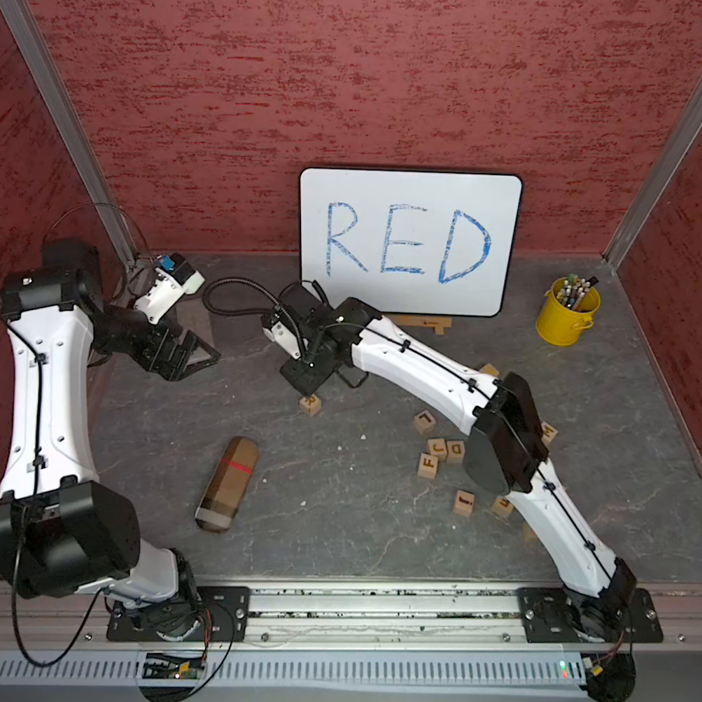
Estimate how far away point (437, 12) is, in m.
0.83
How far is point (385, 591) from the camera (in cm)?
79.0
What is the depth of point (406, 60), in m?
0.89
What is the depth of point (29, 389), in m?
0.45
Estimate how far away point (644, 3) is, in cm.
82.6
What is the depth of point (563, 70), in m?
0.91
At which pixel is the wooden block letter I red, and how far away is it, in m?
(465, 502), 0.840 m
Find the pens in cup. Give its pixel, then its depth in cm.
(573, 290), 94.4 cm
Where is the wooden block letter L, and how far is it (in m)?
(423, 422), 0.928 m
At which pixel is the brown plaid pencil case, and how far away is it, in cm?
(228, 486), 85.4 cm
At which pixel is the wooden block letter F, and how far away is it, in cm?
(428, 465), 87.7 cm
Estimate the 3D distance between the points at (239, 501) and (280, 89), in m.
0.74
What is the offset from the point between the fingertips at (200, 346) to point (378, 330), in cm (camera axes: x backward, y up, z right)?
9.8, 2.9, 25.6
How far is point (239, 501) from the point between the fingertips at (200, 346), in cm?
28.7
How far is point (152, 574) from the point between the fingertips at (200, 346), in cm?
29.6
